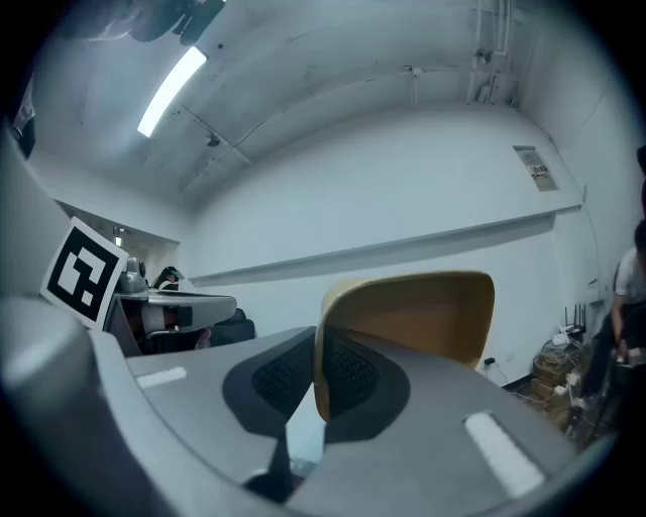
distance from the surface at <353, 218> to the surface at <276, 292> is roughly 1.1 meters
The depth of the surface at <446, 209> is 0.9 meters.
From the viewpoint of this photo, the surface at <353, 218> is 1.2 meters away.
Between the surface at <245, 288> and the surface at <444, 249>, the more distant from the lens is the surface at <245, 288>.
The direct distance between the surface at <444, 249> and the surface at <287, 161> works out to 1.9 meters.
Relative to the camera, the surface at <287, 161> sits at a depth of 1.7 meters.
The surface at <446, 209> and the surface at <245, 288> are 2.2 meters apart.
